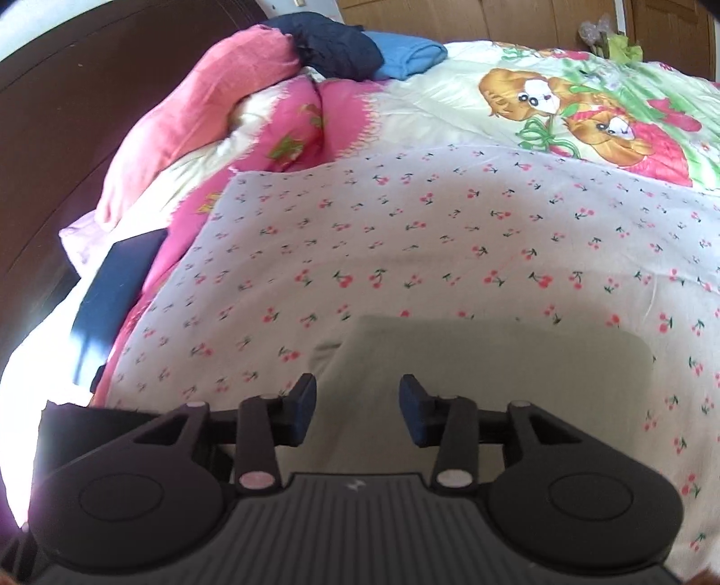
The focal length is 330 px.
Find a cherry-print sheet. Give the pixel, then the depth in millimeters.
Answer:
(405, 234), 291 millimeters

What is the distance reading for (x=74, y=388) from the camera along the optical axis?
0.31 m

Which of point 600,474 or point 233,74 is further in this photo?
point 233,74

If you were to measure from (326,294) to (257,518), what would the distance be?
23.1cm

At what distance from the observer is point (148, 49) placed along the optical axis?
550mm

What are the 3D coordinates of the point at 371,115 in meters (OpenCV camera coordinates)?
(0.023, -0.280, 0.450)

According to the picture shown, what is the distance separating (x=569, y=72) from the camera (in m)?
0.48

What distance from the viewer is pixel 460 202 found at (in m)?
0.30

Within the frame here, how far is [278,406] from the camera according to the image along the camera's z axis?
90 millimetres

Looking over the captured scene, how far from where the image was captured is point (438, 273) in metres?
0.25

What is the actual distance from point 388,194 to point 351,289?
0.13 metres

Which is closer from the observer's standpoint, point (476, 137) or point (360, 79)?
point (476, 137)

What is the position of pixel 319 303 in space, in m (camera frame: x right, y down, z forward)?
(-0.030, 0.002, 0.271)

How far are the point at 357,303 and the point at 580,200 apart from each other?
0.22 meters

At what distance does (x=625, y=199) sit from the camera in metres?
0.24

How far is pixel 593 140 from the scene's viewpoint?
0.32 meters

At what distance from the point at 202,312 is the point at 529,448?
11.39 inches

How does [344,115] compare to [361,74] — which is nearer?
[344,115]
